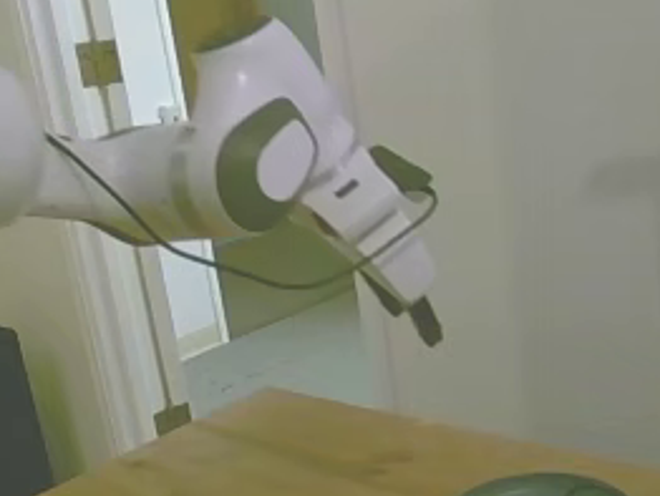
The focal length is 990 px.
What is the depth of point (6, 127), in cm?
55.3
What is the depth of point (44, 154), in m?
0.58
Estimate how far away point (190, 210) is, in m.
0.74
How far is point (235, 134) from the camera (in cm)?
72.6
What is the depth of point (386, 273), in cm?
81.7
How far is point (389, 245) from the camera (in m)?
0.81
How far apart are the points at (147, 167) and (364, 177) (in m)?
0.18
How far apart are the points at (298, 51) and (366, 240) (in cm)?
16.1
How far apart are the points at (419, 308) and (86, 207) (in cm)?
31.6
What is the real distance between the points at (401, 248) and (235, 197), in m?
0.16
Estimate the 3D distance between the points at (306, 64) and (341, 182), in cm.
10.1
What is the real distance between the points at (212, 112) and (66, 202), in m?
0.13
